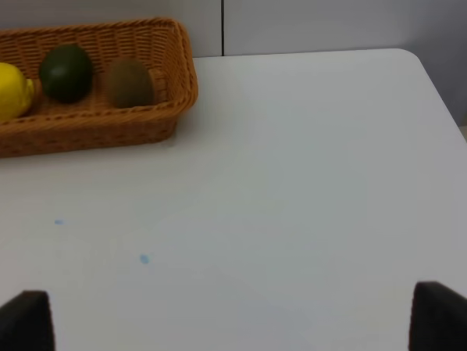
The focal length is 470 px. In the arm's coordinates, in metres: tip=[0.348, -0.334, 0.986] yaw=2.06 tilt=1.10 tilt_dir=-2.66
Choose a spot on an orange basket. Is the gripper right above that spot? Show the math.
Orange basket: at (84, 129)
Where the gripper would land: below the image
Error right in the image ≈ -0.144 m
Error up in the image ≈ 0.326 m
Image right, in the arm's axes = (cos(yaw), sin(yaw)) = (cos(2.06), sin(2.06)) = (-0.470, 0.883)
Image up, in the arm's axes = (-sin(yaw), cos(yaw)) = (-0.883, -0.470)
Move = error right * image right + error up * image up = -0.144 * (-0.470, 0.883) + 0.326 * (-0.883, -0.470) = (-0.220, -0.280) m
Goal = tip + move = (0.348, -0.334) + (-0.220, -0.280) = (0.128, -0.614) m
Distance to move = sqrt((-0.220)^2 + (-0.280)^2) = 0.356 m
Lined up (within 0.02 m)? 0.356 >= 0.02, so no
